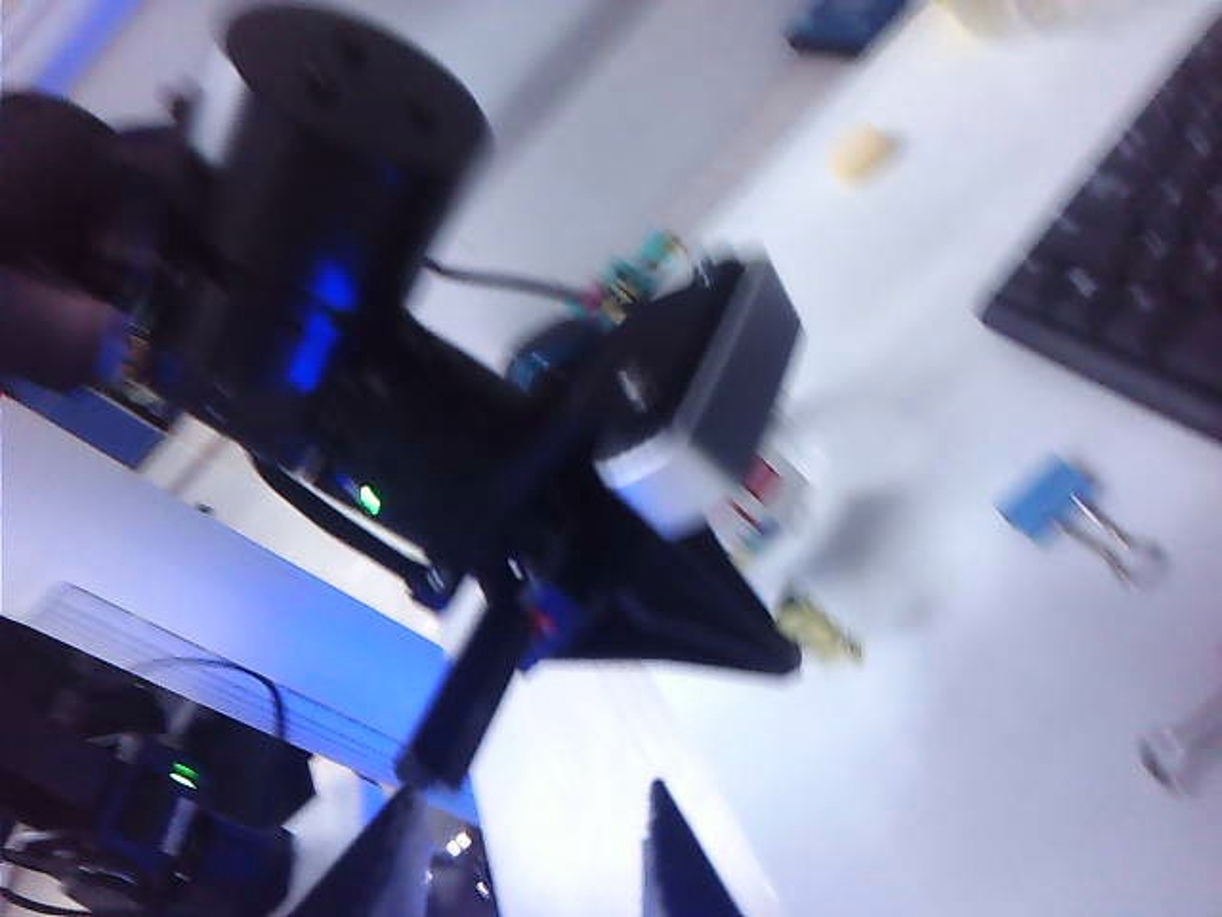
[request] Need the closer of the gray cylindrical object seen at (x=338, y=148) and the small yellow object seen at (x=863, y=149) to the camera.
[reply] the gray cylindrical object
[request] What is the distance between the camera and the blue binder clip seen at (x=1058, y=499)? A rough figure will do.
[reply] around 28 centimeters
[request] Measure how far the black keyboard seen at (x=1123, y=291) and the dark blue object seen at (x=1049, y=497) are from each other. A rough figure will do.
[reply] around 7 centimeters
